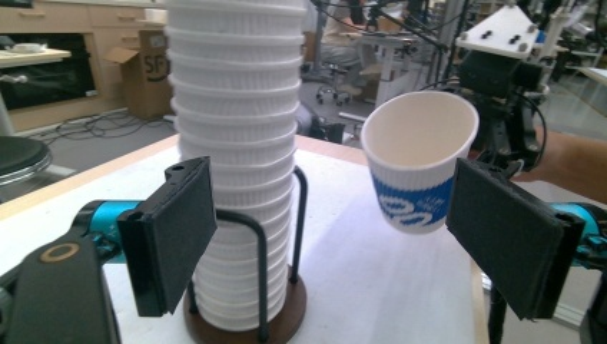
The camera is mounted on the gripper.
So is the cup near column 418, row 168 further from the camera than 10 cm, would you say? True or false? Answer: True.
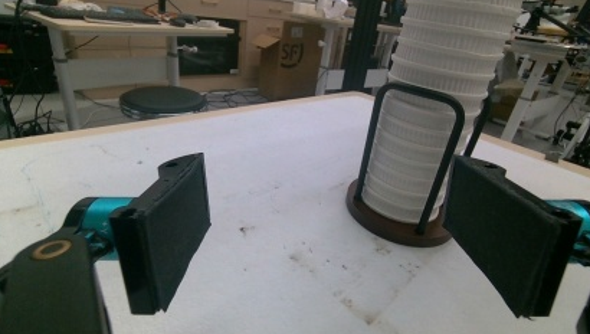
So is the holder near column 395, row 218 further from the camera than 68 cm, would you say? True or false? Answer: False.
